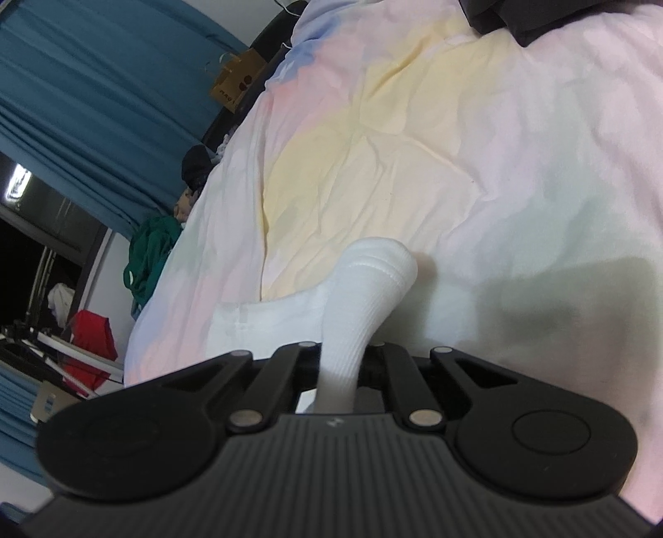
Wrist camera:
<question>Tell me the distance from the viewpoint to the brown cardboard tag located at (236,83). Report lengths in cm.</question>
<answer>Around 128.4 centimeters</answer>
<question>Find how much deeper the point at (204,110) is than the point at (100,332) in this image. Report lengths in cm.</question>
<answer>Around 40.6 centimeters</answer>
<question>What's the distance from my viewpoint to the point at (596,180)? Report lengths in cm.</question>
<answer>Around 10.8 centimeters</answer>
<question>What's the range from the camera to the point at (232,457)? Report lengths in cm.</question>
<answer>Around 4.6 centimeters</answer>
